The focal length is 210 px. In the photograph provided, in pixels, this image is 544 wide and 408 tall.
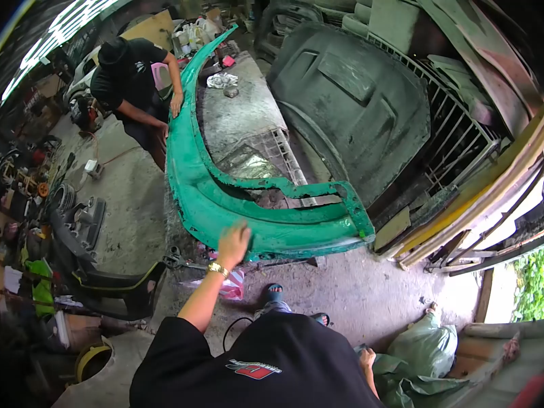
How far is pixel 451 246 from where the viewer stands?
1061 millimetres

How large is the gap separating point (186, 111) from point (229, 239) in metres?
0.977

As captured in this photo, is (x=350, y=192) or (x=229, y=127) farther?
(x=229, y=127)

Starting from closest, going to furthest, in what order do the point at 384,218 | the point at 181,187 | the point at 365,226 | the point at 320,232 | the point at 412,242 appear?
the point at 365,226
the point at 320,232
the point at 181,187
the point at 412,242
the point at 384,218

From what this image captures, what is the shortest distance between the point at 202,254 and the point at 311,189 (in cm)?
46.6

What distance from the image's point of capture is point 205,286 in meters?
0.449

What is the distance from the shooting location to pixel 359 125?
134.7cm

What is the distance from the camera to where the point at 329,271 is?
55.48 inches

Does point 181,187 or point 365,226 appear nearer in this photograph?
point 365,226

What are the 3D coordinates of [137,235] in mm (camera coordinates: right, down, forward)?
(-1335, 306, 1746)

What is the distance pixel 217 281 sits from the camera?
48.2 centimetres

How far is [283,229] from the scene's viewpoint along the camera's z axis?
0.566 metres

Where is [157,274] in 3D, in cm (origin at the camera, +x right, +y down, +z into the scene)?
(-87.8, 53.0, 135.7)

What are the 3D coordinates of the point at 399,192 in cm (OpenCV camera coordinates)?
(88.4, -8.2, 125.5)

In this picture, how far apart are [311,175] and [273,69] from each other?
4.249 feet

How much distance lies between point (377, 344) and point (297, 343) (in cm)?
130.7

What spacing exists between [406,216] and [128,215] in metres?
2.638

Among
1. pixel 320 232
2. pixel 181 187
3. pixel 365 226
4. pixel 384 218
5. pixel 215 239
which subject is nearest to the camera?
pixel 365 226

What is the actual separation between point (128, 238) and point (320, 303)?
1.886m

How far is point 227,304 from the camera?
1396mm

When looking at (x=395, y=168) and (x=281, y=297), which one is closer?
(x=395, y=168)

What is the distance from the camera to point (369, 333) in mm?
1159

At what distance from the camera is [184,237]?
0.758 meters
